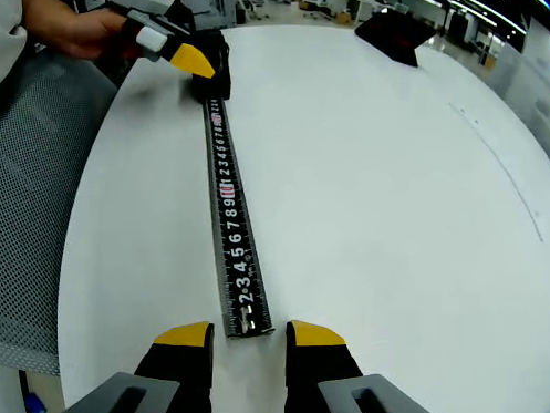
Find the distance between the blade at 234,225 and the camera.
A: 126 cm
B: 63 cm
C: 31 cm
D: 16 cm
D
Say how far the spot at 317,64 is from the blade at 234,225.
A: 90 cm
B: 29 cm
C: 159 cm
D: 51 cm
B
Determine whether the spot at 396,352 is positioned at a distance of less than 4.8 cm from the camera.
A: Yes
B: No
B
